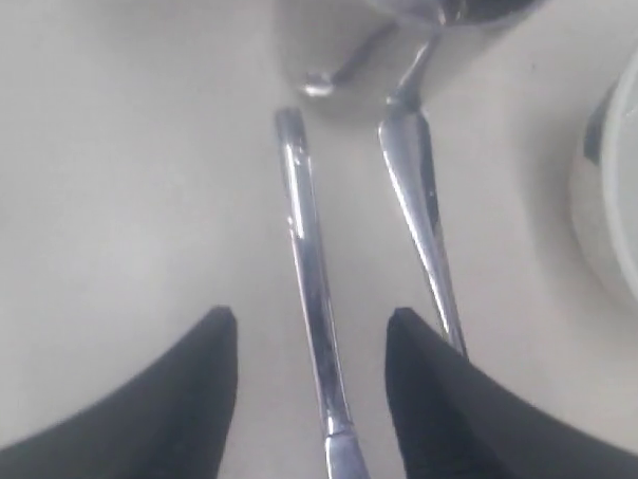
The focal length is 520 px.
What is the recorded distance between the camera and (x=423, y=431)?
0.303ft

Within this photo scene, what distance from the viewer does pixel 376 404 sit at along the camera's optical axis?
0.600 ft

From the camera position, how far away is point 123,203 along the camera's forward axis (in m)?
0.176

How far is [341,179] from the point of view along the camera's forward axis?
187 mm

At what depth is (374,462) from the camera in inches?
7.05

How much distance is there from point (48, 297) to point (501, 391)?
0.480 feet

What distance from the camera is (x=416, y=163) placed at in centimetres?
18.9

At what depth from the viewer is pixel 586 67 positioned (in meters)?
0.198

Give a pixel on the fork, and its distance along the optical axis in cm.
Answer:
(413, 186), 18.9 cm

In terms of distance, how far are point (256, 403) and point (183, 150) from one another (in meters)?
0.090

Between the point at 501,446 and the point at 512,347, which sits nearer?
the point at 501,446

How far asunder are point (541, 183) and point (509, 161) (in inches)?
0.57

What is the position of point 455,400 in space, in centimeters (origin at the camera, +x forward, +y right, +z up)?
(7.9, 2.0, -2.4)

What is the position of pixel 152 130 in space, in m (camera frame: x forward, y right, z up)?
(0.178, -0.057, 0.037)

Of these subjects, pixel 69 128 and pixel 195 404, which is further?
pixel 69 128

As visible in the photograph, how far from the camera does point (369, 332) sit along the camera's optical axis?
18.6 cm

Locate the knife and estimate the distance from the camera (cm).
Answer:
[301, 219], 18.2 cm
